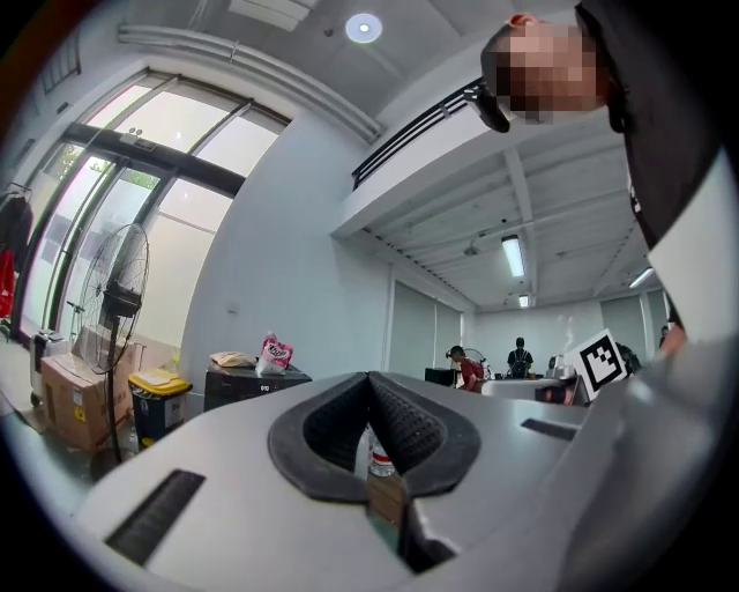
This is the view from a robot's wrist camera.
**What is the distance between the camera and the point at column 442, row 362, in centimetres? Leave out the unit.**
397.8

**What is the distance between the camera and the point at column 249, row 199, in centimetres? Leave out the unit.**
152.1

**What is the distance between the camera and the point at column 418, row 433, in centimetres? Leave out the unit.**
6.4

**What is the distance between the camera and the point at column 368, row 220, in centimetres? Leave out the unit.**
183.7

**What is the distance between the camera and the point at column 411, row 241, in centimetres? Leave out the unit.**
258.6

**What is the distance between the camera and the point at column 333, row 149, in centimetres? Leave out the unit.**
238.1

